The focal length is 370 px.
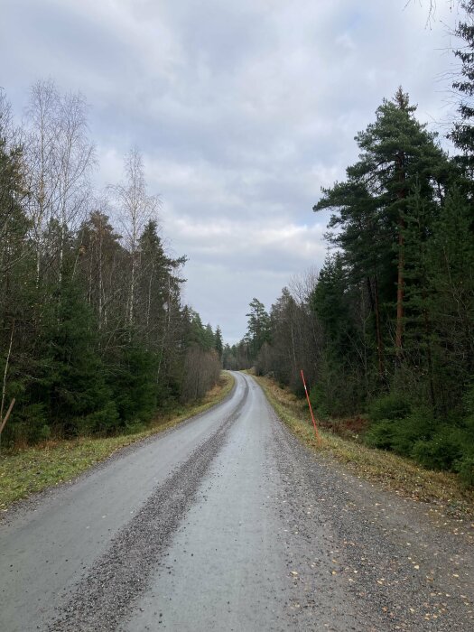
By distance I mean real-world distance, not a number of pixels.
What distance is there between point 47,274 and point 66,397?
15.0 ft

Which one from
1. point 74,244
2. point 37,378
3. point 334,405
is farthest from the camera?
point 334,405

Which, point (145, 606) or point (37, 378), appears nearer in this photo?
point (145, 606)

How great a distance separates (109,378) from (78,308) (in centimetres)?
514

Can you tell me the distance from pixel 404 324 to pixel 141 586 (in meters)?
15.3

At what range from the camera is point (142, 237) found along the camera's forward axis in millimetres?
19641

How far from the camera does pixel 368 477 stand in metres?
7.90

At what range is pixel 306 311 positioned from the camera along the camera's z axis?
39.7m

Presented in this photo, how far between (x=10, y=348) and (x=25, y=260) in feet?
8.57

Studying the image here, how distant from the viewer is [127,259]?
778 inches

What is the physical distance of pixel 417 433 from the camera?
11688 mm

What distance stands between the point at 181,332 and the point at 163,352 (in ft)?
18.7

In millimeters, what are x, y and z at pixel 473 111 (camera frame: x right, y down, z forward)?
(5932, -5129, 9289)

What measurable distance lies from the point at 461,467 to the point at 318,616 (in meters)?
6.55

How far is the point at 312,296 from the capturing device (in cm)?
3406

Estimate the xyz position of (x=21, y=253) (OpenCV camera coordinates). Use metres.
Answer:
(-6.30, -1.83, 10.82)

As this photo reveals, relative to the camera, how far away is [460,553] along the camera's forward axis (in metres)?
4.31

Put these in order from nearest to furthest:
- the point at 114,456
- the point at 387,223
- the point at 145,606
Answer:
the point at 145,606 → the point at 114,456 → the point at 387,223

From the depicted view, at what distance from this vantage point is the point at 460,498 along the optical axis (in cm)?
668

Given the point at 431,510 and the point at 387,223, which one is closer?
the point at 431,510

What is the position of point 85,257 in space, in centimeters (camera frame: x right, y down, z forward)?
(-806, -310, 1969)

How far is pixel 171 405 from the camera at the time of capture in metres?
26.1

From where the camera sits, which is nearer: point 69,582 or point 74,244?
point 69,582
